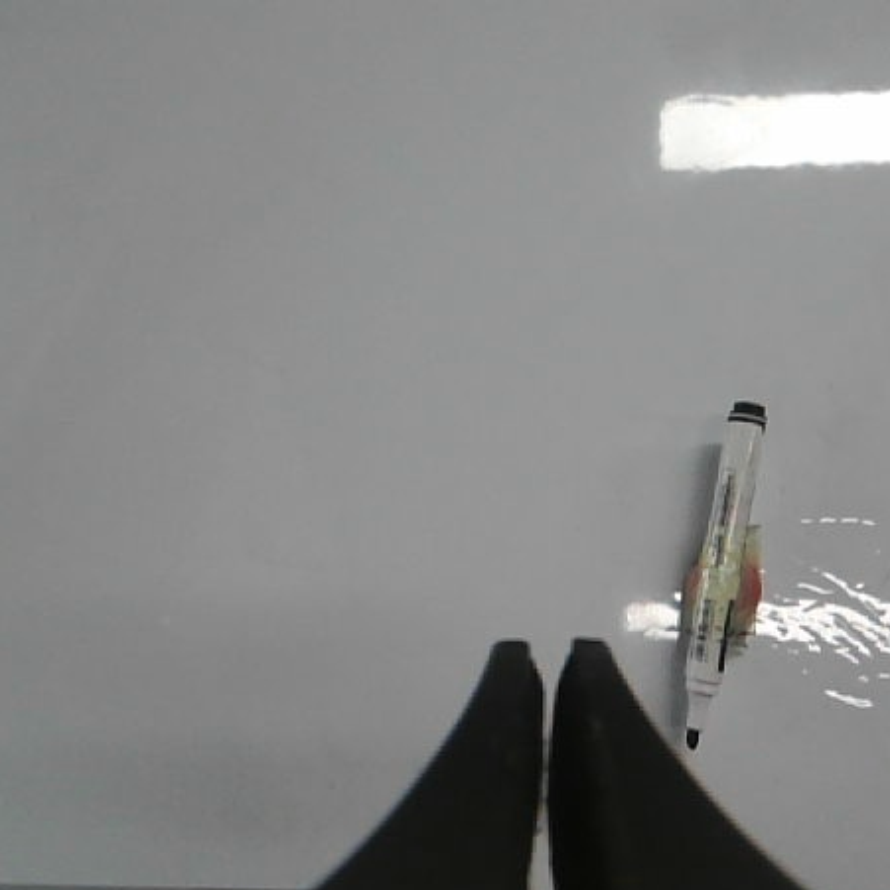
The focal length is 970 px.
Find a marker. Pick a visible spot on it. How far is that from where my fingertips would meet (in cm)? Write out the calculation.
Where the fingertips would meet: at (546, 710), depth ~ 11.6 cm
Marker: at (721, 587), depth ~ 38.4 cm
Forward = object depth - fingertip depth = 38.4 - 11.6 = 26.8 cm
Right of the fingertips ~ 6.8 cm
Down from the fingertips ~ 2.7 cm
Distance = sqrt(forward**2 + right**2 + down**2) = sqrt(26.8**2 + 6.8**2 + 2.7**2) = 27.8 cm
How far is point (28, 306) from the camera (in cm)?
43.4
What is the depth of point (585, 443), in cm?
41.7
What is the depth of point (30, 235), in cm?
44.1
